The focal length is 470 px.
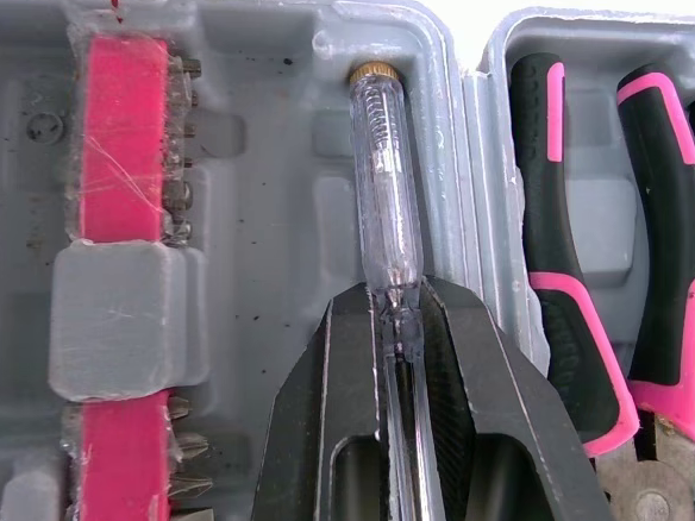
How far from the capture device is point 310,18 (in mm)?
102

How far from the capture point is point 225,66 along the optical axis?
10.7cm

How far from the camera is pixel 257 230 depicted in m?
0.11

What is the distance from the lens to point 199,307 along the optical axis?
0.308 ft

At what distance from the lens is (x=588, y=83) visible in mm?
127

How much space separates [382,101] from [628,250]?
7.4 centimetres

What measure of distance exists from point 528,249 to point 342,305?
0.163ft

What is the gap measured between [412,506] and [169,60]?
0.336 feet

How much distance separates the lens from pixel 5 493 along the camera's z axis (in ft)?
0.27

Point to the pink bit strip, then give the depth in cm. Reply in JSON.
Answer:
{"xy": [118, 124], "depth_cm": 9.2}

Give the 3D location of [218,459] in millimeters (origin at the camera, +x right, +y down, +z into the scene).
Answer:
(-27, 42, 96)

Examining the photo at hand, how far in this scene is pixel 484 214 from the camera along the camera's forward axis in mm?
101

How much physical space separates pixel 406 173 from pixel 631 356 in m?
0.08

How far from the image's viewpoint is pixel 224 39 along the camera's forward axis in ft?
0.34

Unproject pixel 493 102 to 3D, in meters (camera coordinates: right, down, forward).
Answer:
(0.033, -0.036, 0.106)

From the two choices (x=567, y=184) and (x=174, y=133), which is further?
(x=567, y=184)

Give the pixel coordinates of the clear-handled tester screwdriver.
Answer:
(386, 196)

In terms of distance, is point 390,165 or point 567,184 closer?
point 390,165
